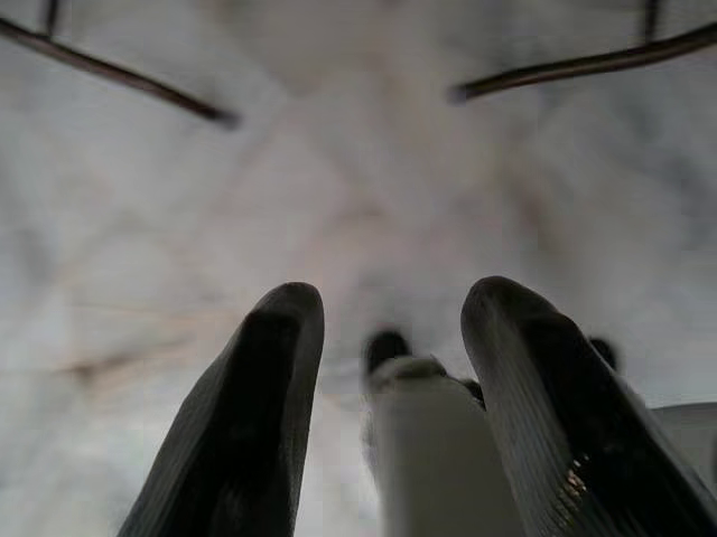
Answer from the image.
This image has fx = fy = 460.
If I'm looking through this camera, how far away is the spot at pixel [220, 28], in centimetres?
76.9 centimetres, roughly.
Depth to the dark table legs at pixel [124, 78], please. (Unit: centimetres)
It's roughly 64.2 centimetres from the lens.
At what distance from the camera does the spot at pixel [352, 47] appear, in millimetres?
768 millimetres or so.
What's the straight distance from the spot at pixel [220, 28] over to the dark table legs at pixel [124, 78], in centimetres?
About 21.1 centimetres, straight-line.
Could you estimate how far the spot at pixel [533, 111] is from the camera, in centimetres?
75.9 centimetres from the camera.
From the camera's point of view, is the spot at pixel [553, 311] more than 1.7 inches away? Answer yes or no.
Yes.
